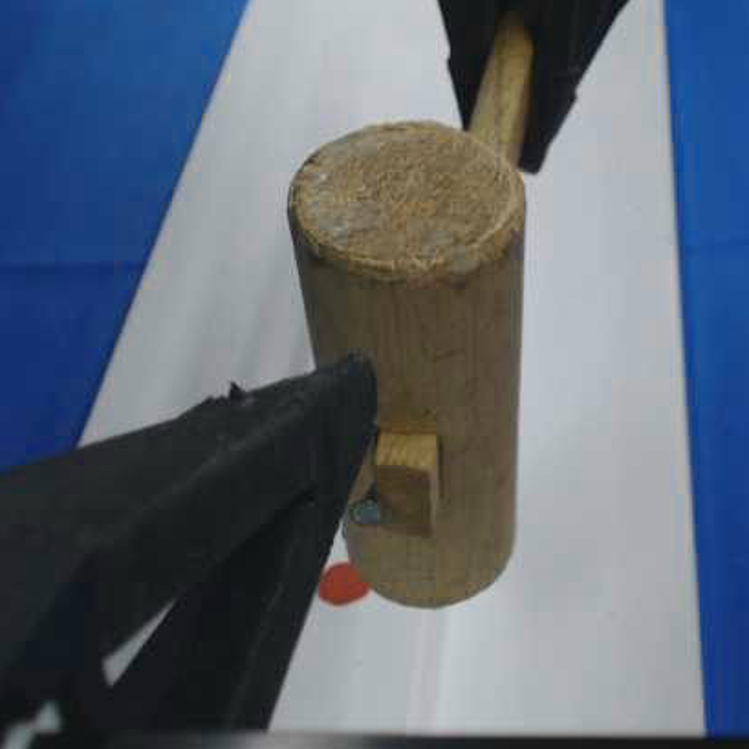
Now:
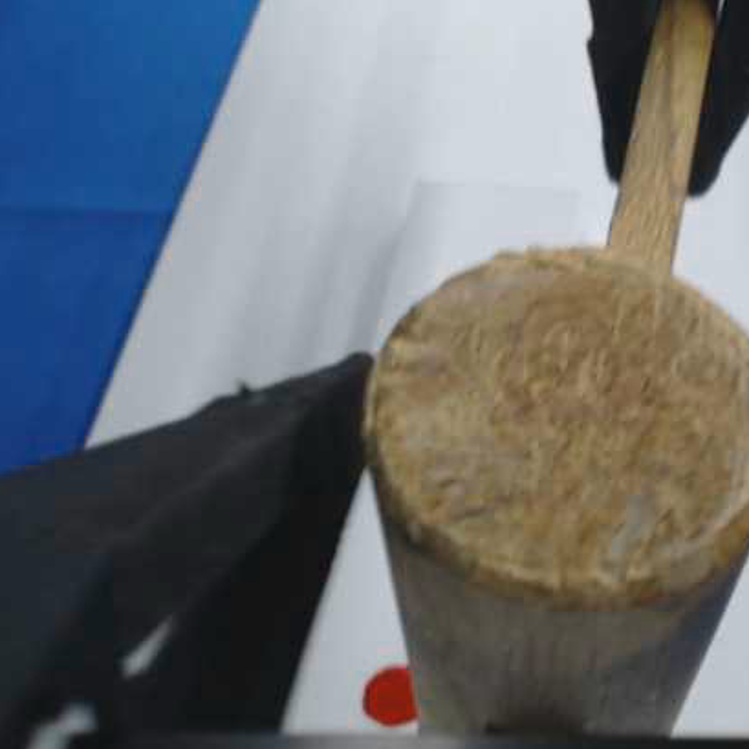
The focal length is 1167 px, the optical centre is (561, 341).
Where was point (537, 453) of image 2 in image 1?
[383, 210]
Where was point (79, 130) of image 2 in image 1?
[61, 205]
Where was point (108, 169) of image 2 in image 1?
[87, 233]
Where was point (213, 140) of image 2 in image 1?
[174, 206]
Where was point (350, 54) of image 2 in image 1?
[286, 133]
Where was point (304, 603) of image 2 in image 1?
on the gripper
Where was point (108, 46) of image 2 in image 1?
[82, 139]
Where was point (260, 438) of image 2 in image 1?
on the gripper
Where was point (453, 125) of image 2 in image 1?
hidden
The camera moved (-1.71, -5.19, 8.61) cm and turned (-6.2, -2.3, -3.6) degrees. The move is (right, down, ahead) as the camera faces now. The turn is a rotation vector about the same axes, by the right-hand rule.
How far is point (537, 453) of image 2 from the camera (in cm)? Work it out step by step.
Match in image 1: (383, 210)
Lens distortion: small
Corrected for the turn = (383, 210) rotated by (6.2, 2.3, 3.6) degrees = (440, 71)
Shift in y = 71 - 453 = -382 px
Pixels from centre = 71 - 341 = -270 px
Depth = (focal length * move down - pixels from centre * move ahead) / shift = (1167 * (-5.19) - (-270) * 8.61) / (-382) = (-6056.73 - (-2324.7)) / (-382) = -3732.03 / (-382) = 9.8 cm
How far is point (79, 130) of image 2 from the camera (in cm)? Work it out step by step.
Match in image 1: (61, 205)
Lens distortion: small
Corrected for the turn = (61, 205) rotated by (6.2, 2.3, 3.6) degrees = (120, 48)
Shift in y = 48 - 130 = -82 px
Pixels from centre = 48 - 341 = -293 px
Depth = (focal length * move down - pixels from centre * move ahead) / shift = (1167 * (-5.19) - (-293) * 8.61) / (-82) = (-6056.73 - (-2522.73)) / (-82) = -3534 / (-82) = 43.1 cm
